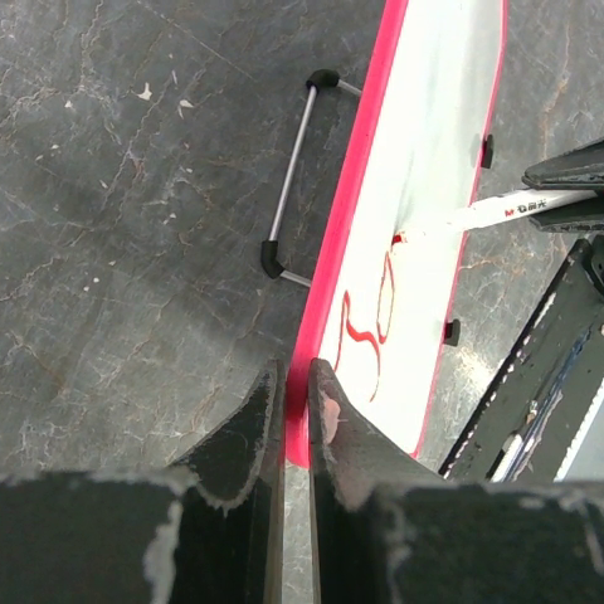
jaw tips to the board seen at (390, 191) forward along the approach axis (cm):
7
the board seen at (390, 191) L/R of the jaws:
right
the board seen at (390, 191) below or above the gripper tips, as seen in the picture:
above
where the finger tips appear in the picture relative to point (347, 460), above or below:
above
